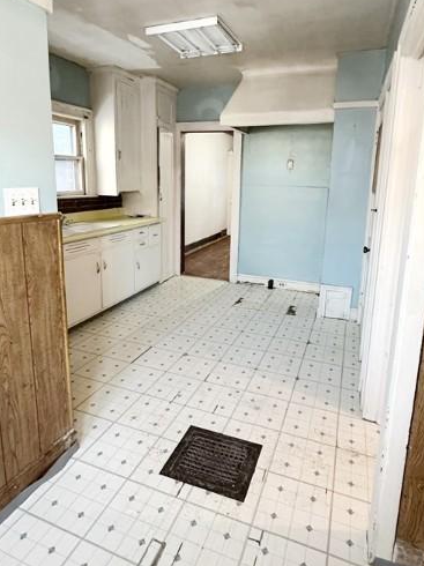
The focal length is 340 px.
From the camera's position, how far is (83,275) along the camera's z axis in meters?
3.11

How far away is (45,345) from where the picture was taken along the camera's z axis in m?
1.63

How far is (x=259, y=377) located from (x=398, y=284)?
1451 mm

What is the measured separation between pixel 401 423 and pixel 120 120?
3644mm

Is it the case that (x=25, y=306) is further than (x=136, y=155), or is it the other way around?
(x=136, y=155)

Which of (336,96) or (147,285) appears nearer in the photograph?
(336,96)

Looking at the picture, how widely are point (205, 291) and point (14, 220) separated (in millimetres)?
3073

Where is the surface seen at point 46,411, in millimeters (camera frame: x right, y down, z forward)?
(-775, 585, 1695)

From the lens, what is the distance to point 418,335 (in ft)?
3.74

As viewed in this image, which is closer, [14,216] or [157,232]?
[14,216]

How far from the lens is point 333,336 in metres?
3.20

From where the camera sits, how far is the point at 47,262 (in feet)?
5.11

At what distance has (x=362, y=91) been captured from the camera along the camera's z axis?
115 inches

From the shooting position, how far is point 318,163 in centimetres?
401

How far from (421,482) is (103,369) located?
2020 millimetres

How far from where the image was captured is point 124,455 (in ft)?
6.15

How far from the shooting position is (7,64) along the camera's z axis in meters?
1.22

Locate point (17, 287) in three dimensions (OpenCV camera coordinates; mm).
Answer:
(-807, 4, 1440)

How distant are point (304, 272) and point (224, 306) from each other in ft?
4.09

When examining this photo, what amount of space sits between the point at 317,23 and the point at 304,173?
1.88 metres

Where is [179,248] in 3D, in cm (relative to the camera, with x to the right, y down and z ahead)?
(-46, -53, 488)

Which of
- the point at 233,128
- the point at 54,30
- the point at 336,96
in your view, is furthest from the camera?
the point at 233,128

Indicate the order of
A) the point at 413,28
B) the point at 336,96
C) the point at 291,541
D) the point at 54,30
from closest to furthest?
1. the point at 413,28
2. the point at 291,541
3. the point at 54,30
4. the point at 336,96
